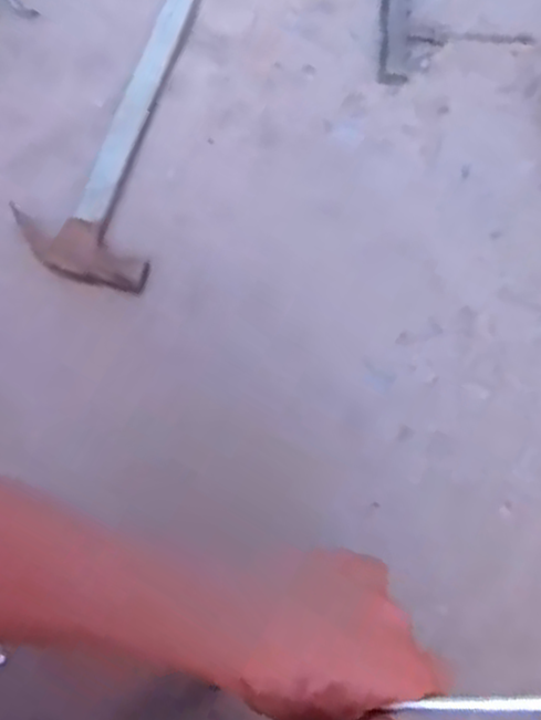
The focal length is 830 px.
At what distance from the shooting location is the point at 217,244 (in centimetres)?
69.4

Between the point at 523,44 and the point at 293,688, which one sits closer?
the point at 293,688

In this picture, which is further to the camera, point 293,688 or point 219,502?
point 219,502

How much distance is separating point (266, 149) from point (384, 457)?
0.29 meters

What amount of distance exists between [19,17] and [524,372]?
0.57m

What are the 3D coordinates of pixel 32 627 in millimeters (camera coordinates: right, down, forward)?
(-97, 109, 338)

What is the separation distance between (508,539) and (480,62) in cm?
42.1

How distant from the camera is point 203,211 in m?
0.70

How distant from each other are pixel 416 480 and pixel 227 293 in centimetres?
21.1

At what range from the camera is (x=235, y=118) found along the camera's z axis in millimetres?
742

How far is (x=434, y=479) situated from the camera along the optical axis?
63.6 centimetres

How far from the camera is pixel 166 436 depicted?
646 mm

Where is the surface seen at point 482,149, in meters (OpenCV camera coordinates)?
(0.184, -0.183, 0.719)

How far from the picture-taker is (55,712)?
56.9 cm

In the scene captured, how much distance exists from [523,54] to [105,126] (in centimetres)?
38.3

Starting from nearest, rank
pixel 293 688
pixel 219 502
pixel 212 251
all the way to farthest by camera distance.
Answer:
pixel 293 688 → pixel 219 502 → pixel 212 251

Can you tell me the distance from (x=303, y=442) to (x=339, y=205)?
21.3cm

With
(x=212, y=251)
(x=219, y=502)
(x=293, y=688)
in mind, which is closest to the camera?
(x=293, y=688)

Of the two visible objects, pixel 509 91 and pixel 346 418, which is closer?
pixel 346 418

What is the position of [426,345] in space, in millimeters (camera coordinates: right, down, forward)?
(123, -12, 661)

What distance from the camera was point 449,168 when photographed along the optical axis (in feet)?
2.35

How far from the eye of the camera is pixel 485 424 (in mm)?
648

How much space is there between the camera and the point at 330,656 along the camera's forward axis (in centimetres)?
40.0
